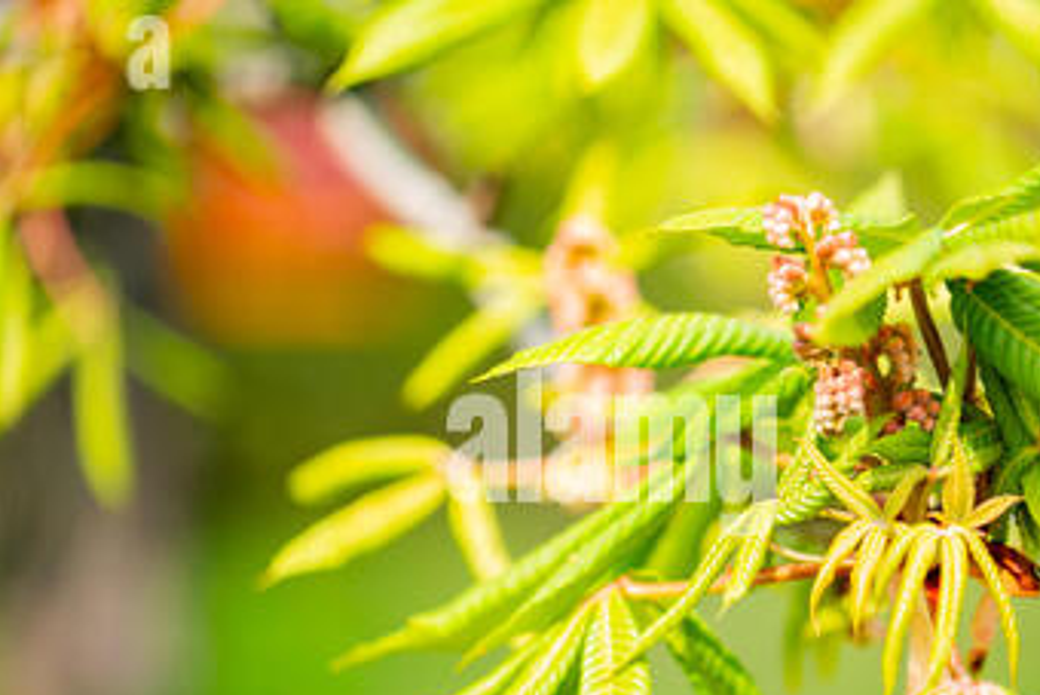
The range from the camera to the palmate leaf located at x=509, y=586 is 14 in.
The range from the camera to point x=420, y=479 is 18 in.
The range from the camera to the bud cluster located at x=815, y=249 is 11 in.
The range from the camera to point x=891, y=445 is 12 in.
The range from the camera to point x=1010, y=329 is 11 in.
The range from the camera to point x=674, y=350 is 12 in.
